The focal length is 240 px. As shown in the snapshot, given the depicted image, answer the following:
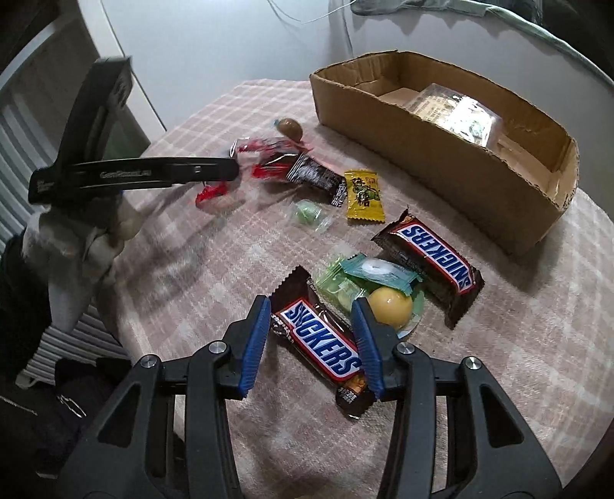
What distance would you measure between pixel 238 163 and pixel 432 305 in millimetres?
176

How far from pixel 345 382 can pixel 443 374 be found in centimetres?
5.3

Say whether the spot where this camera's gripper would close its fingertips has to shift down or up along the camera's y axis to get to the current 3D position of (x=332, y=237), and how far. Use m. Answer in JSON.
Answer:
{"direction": "up", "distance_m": 0.040}

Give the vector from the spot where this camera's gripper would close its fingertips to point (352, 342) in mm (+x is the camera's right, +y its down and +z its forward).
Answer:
(21, 13, -22)

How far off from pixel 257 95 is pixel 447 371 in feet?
1.42

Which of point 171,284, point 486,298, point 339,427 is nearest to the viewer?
point 339,427

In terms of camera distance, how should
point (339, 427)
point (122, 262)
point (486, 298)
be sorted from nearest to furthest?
point (339, 427), point (486, 298), point (122, 262)

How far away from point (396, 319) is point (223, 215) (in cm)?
16.0

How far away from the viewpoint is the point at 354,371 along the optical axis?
0.10 meters

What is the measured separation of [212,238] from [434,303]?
171 mm

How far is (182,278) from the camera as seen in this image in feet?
0.56

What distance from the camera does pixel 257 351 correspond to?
0.269 feet

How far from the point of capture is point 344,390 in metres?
0.10

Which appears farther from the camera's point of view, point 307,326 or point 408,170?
point 408,170

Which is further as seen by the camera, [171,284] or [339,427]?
[171,284]

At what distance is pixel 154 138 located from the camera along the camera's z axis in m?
0.35

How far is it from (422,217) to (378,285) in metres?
0.07

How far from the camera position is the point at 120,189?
0.11 m

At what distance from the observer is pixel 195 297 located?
0.16 metres

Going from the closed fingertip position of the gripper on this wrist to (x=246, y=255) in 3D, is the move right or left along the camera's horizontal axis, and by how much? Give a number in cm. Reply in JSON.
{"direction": "left", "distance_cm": 4.7}

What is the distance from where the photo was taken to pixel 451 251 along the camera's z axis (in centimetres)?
12.1

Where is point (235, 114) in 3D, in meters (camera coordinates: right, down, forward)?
(-0.113, -0.198, 0.317)

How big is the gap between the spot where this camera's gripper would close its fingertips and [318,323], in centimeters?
1.5

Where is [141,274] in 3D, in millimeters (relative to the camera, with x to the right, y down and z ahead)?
(-157, 30, 180)

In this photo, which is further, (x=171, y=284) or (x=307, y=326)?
(x=171, y=284)

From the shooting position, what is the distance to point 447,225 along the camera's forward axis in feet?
0.50

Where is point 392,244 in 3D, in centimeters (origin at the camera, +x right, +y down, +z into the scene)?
(5.0, 0.1, 13.5)
